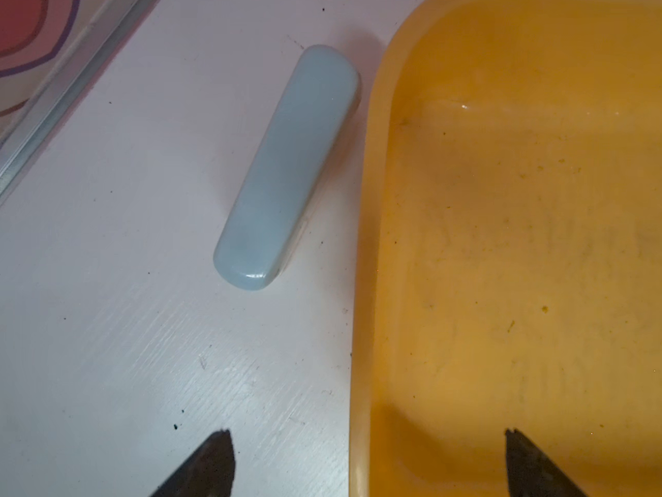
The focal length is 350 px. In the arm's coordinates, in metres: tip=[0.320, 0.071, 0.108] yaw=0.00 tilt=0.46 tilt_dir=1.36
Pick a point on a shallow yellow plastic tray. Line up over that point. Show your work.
Shallow yellow plastic tray: pixel (608, 280)
Where the gripper would land: (354, 404)
Gap right in the image: about 0.154 m
Gap up in the image: about 0.034 m
Image right, in the arm's axes = (cos(yaw), sin(yaw)) = (cos(0.00), sin(0.00)) = (1.000, 0.000)
Image up, in the arm's axes = (-sin(yaw), cos(yaw)) = (0.000, 1.000)
Move = gap right * image right + gap up * image up = 0.154 * (1.000, 0.000) + 0.034 * (0.000, 1.000) = (0.154, 0.034) m
New position = tip + move = (0.320, 0.071) + (0.154, 0.034) = (0.474, 0.105) m
Length of the move = sqrt(0.154^2 + 0.034^2) = 0.158 m
Lined up before the move (within 0.02 m)? 0.158 >= 0.02, so no
